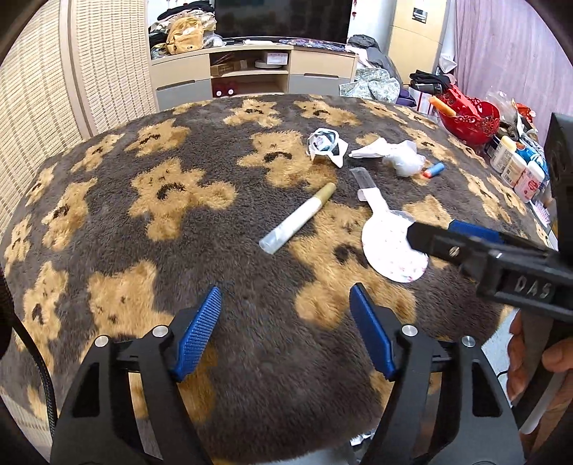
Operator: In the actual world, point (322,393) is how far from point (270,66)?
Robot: They're about 62.7 inches apart.
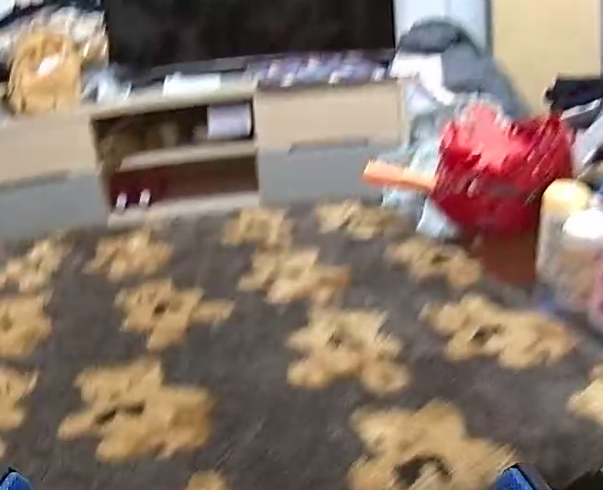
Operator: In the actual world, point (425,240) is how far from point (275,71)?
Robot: They're about 53.5 inches apart.
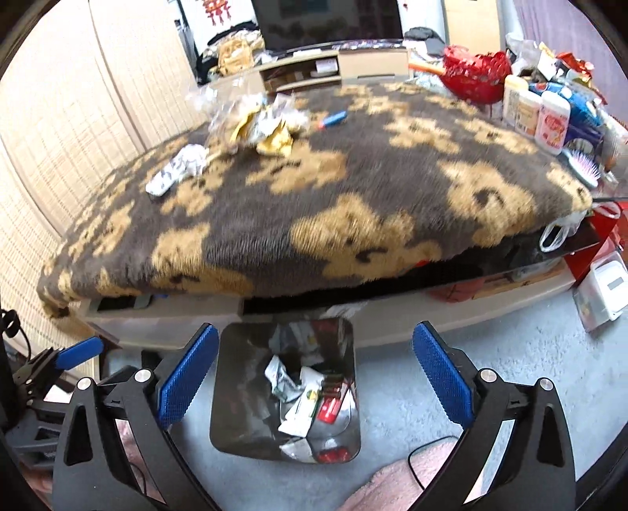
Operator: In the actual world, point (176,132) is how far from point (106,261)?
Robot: They're about 35.4 inches apart.
